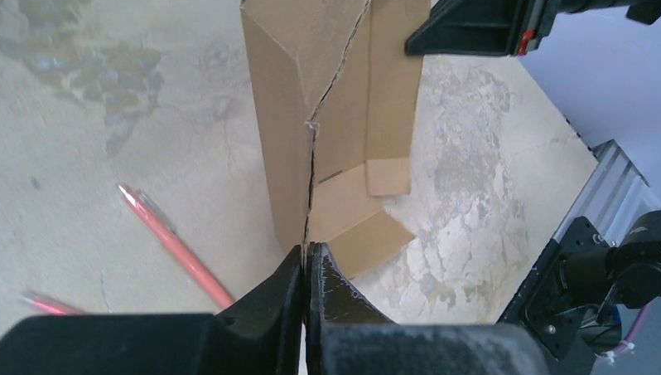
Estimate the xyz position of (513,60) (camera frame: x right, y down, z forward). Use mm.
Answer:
(299, -205, 575)

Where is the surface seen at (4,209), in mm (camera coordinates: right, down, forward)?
(-238, 16, 257)

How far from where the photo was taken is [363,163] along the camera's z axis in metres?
0.370

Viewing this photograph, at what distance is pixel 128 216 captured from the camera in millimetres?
287

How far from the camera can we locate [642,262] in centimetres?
33.5

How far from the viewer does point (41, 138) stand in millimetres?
281

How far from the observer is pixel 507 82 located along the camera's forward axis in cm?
54.7

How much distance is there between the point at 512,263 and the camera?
431 millimetres

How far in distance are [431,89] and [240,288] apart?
348mm

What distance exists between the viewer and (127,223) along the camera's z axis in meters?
0.285

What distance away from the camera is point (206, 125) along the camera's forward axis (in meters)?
0.338

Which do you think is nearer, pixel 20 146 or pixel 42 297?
pixel 42 297

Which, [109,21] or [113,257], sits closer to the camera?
[113,257]

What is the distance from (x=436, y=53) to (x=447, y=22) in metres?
0.025

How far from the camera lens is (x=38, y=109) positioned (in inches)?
11.31

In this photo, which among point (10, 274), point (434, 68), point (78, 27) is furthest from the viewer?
point (434, 68)

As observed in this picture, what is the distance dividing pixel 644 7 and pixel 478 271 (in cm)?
28.1

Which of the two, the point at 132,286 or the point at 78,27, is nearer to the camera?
the point at 132,286

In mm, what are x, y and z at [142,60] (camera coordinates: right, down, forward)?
(-178, -119, 334)

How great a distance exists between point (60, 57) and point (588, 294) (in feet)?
1.905

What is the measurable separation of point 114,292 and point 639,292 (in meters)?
0.472

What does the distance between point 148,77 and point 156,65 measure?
1.6 centimetres

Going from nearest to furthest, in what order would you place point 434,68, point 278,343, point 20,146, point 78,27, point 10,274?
1. point 278,343
2. point 10,274
3. point 20,146
4. point 78,27
5. point 434,68
